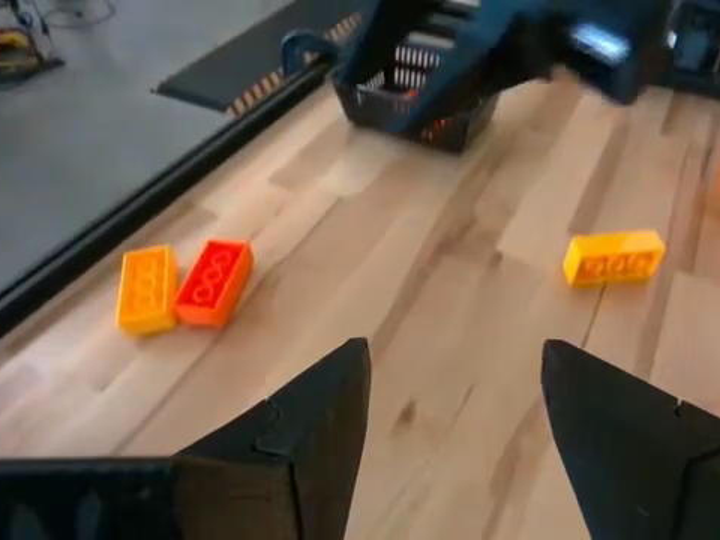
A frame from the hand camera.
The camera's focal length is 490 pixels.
[request] If a pan meant to centre the yellow-orange block at (617,255) went the wrong way, which edge of the view would the yellow-orange block at (617,255) drift toward, left or right?
[reply] right
[request] If an object sitting exactly at the photo's centre swapped places with the yellow-orange block at (617,255), which way would that object move, right or left?
[reply] right
